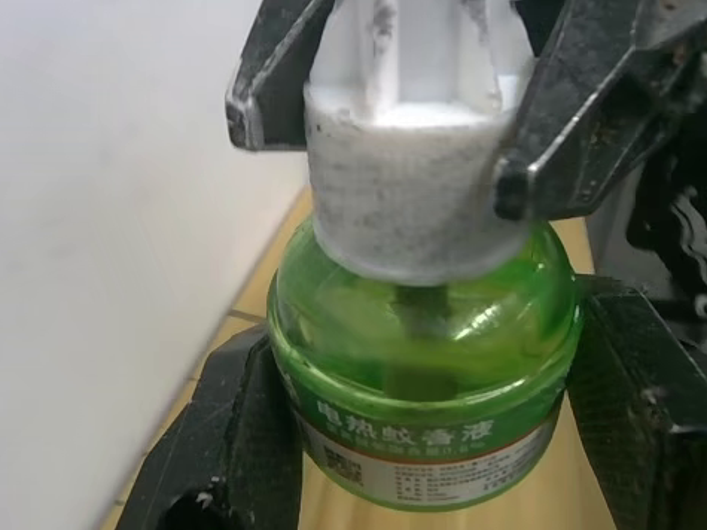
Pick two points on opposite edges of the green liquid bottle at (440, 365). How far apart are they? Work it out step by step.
Actual size ≈ 3.7 cm
Edge pixels: (275, 359), (568, 370)
Size in the image = √((568 - 275)² + (370 - 359)²) = 293 px
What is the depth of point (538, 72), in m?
0.061
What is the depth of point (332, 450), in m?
0.075
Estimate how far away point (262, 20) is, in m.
0.069
